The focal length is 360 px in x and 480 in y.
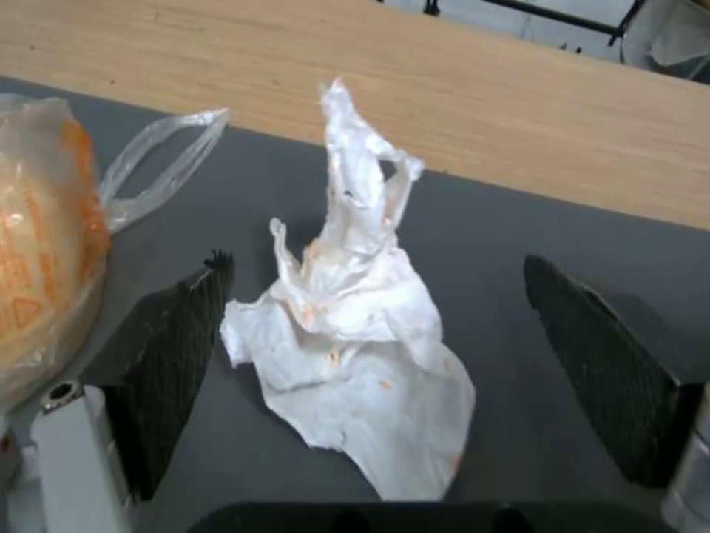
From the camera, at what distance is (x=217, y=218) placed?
0.603ft

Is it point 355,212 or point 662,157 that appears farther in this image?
point 662,157

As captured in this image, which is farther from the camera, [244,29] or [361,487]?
[244,29]

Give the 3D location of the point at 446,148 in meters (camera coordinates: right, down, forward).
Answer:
(0.066, -0.063, 0.262)

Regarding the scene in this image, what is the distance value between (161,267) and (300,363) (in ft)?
0.256

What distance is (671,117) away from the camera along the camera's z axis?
15.43 inches

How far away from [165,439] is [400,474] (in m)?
0.081

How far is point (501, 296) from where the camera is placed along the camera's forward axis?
19.4cm

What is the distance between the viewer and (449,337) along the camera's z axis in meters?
0.172

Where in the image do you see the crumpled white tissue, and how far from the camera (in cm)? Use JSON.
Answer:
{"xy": [355, 326], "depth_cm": 14.1}

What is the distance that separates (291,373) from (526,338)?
4.81 inches

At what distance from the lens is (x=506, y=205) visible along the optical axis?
0.777ft

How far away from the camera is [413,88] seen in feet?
0.981

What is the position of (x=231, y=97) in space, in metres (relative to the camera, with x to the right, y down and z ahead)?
(-0.088, -0.088, 0.252)

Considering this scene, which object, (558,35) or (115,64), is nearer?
(115,64)

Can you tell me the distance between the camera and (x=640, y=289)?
0.728 ft

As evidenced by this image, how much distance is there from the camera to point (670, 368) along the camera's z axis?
73 mm

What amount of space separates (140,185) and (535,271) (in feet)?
0.618
